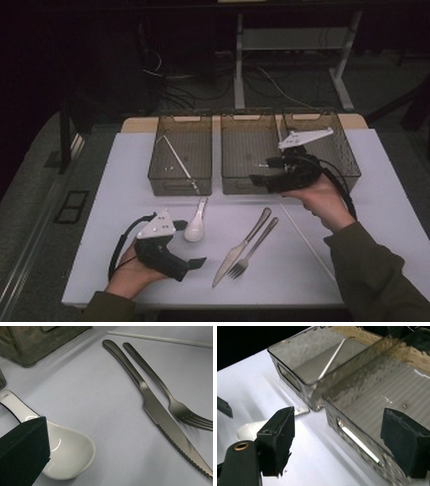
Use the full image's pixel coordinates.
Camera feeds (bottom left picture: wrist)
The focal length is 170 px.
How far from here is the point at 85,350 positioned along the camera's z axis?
0.258 metres

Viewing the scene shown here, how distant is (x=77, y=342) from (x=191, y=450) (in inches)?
8.68

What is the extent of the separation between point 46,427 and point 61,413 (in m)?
0.101

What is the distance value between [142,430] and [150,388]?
0.066 m

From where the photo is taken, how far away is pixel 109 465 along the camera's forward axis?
0.146 metres

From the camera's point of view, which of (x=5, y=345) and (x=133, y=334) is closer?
(x=5, y=345)

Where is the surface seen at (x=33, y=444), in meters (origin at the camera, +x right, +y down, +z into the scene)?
(-0.030, 0.016, 0.073)

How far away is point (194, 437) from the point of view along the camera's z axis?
16.9cm

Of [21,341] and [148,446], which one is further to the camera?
[21,341]

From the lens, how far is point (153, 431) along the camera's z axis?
0.171m

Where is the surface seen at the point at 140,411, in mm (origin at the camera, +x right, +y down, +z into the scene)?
(38, 6, 188)

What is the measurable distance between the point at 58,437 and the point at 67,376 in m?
0.090

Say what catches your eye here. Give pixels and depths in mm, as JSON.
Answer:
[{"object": "spoon", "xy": [64, 450], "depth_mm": 151}]

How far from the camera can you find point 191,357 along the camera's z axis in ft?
0.875

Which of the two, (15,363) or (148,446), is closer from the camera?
(148,446)

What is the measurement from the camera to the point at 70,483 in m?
0.136

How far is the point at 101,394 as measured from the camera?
20.1 cm

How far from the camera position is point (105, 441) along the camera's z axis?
0.161 meters
